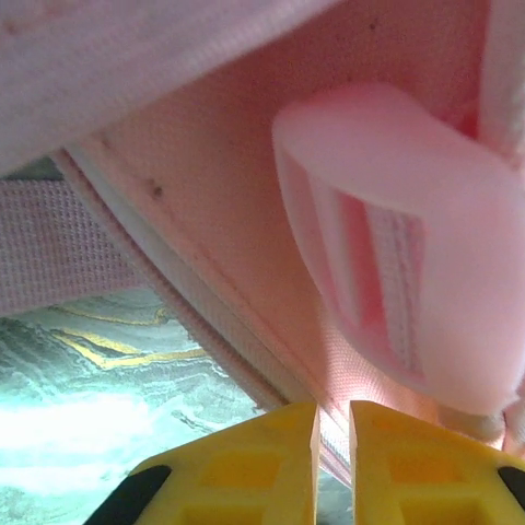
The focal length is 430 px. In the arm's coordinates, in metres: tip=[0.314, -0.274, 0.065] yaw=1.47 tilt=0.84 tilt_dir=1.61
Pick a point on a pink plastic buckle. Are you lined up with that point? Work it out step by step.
Pink plastic buckle: at (410, 273)
Spot straight below the gripper: (209, 345)
Error right in the image ~ -0.002 m
Error up in the image ~ 0.040 m
Image right, in the arm's axes = (cos(yaw), sin(yaw)) = (cos(1.47), sin(1.47)) = (0.101, 0.995)
Image up, in the arm's axes = (-sin(yaw), cos(yaw)) = (-0.995, 0.101)
Move = error right * image right + error up * image up = -0.002 * (0.101, 0.995) + 0.040 * (-0.995, 0.101) = (-0.040, 0.002) m
New position = tip + move = (0.314, -0.274) + (-0.040, 0.002) = (0.274, -0.272) m
Length of the move = sqrt((-0.040)**2 + 0.002**2) = 0.040 m
Lined up (within 0.02 m)? 0.040 >= 0.02, so no
